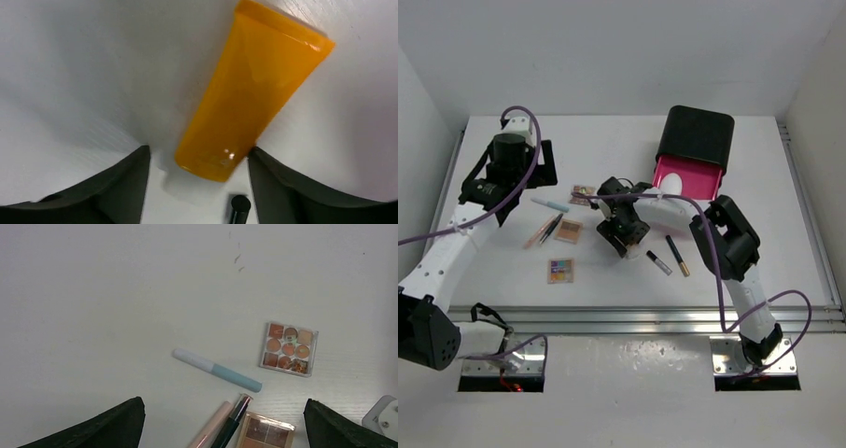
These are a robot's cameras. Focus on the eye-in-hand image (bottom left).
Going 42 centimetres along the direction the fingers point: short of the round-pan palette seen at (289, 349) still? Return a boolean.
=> False
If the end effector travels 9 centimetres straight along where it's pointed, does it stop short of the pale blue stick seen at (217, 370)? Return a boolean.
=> True
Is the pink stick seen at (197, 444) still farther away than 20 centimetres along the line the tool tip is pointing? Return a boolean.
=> False
